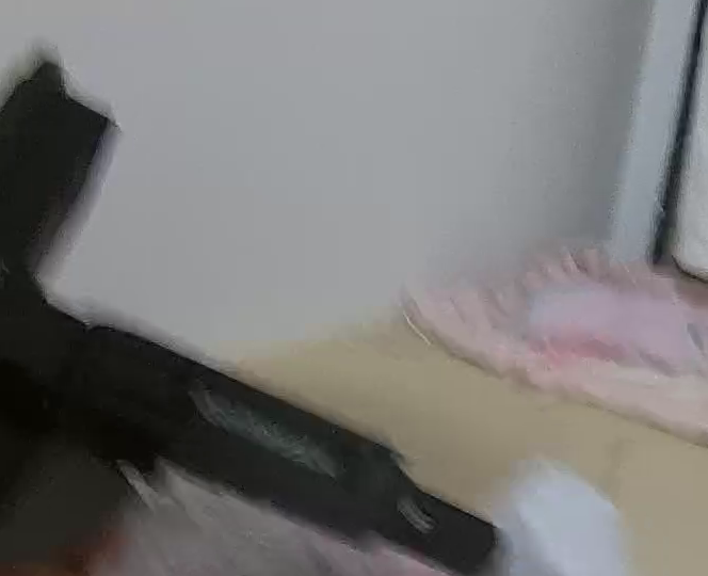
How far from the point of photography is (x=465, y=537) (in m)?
0.184

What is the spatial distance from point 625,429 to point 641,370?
109mm

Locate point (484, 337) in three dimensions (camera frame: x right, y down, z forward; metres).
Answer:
(0.092, 0.035, 0.564)

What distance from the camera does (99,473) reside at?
168 mm

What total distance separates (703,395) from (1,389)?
478mm

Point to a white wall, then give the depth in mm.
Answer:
[189, 9], 508 mm

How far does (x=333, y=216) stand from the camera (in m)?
0.664

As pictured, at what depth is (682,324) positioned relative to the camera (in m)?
0.573

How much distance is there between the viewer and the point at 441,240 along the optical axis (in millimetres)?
777

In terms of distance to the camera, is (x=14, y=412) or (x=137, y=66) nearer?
(x=14, y=412)

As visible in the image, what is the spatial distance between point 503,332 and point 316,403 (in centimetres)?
20.3

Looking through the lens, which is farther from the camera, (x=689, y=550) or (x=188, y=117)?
(x=188, y=117)

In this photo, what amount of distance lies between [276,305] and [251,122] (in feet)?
0.442

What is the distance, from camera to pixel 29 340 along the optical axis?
158mm

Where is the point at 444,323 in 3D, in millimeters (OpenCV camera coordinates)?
(65, 26, 579)

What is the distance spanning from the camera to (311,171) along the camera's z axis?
0.631 metres

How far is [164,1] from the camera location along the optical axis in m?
0.492

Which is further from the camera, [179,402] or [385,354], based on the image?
[385,354]
